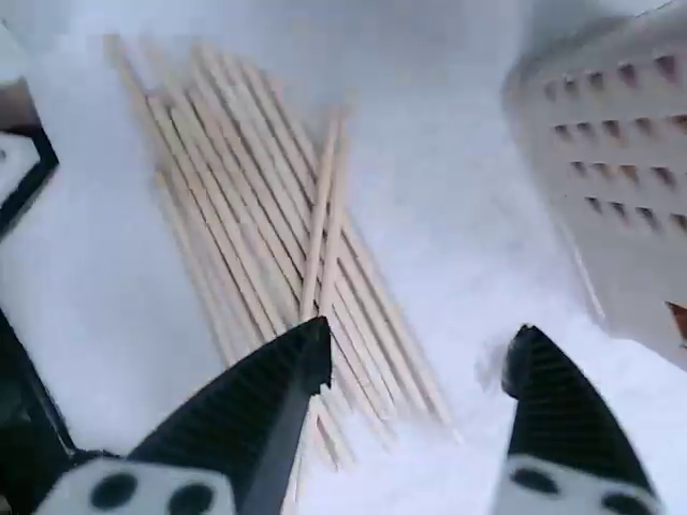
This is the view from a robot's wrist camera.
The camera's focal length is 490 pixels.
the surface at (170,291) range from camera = 0.248 m.
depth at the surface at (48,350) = 0.247 m.
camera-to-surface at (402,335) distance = 0.269 m.
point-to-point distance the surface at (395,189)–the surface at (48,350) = 0.194 m.
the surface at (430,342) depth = 0.272 m.
